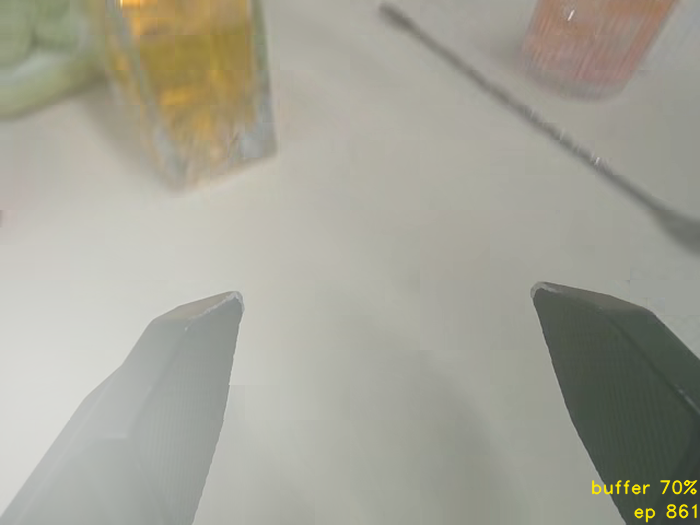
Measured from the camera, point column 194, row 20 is 6 in away.
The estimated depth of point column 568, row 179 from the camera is 9 in.
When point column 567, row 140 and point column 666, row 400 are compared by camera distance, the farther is point column 567, row 140.
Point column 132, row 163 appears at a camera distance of 8 in.
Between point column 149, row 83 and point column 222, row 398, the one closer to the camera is point column 222, row 398.
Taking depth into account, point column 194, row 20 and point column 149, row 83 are 1 in apart.
